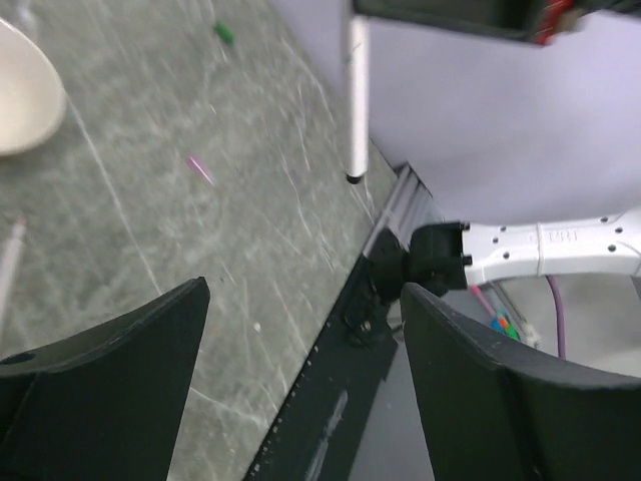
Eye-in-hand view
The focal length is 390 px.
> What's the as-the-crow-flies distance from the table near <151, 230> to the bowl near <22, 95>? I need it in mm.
Roughly 144 mm.
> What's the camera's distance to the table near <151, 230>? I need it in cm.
Approximately 37.3 cm.
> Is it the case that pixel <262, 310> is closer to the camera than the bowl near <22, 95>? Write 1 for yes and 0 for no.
0
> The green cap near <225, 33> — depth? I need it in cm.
The camera is 51.9 cm from the green cap near <225, 33>.
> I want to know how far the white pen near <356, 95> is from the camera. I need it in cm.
18.8 cm from the camera.
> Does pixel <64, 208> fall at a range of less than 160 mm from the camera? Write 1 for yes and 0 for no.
0
